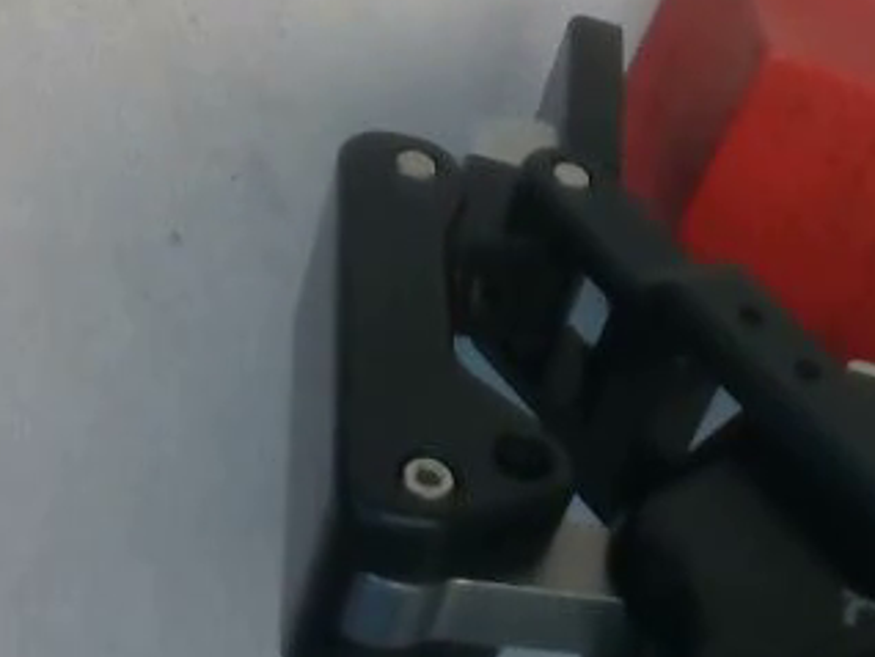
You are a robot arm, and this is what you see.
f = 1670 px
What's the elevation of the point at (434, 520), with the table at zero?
about 13 centimeters
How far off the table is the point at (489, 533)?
about 13 centimeters
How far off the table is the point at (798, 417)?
about 12 centimeters
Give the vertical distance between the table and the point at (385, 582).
about 13 centimeters
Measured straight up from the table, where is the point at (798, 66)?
about 5 centimeters
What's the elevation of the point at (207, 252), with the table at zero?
about 0 centimeters
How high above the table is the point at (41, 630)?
about 0 centimeters
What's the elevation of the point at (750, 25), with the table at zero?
about 4 centimeters
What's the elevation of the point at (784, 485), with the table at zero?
about 12 centimeters
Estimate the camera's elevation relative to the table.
about 24 centimeters
